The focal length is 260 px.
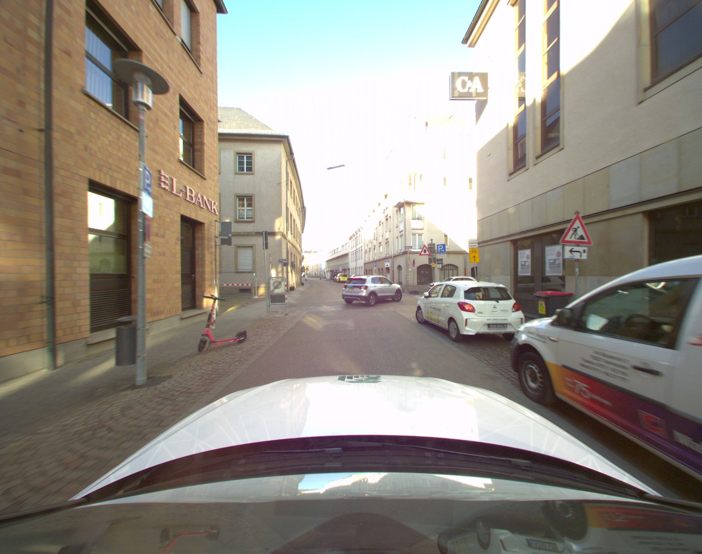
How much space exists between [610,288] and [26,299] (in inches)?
313

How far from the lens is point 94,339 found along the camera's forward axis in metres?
5.29

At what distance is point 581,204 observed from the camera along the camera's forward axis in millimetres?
6569

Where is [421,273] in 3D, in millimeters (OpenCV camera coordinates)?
(6871, -197, 27733)

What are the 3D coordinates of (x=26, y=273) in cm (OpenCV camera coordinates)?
(-533, -4, 426)

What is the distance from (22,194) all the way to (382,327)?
25.3ft

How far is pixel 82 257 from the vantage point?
510cm

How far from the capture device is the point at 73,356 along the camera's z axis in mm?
4911

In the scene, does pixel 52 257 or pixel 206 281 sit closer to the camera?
pixel 52 257

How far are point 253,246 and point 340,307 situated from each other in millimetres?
12797

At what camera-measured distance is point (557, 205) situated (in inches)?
288

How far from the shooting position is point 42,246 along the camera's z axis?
14.6 feet

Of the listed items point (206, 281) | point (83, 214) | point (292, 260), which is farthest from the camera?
point (292, 260)

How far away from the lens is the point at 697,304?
1.78 metres

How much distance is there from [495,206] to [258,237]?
712 inches

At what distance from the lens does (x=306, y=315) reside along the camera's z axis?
10.6 meters

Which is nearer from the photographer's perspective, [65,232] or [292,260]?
[65,232]

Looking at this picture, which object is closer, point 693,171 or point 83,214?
point 693,171

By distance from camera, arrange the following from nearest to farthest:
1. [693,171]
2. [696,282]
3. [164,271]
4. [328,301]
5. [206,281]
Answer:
1. [696,282]
2. [693,171]
3. [164,271]
4. [206,281]
5. [328,301]

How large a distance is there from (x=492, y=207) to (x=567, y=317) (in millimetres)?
9083

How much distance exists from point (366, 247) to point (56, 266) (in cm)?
4005

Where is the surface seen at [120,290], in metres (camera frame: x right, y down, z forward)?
(-5.76, 0.35, 6.44)

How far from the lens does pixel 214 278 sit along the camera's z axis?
10.5m
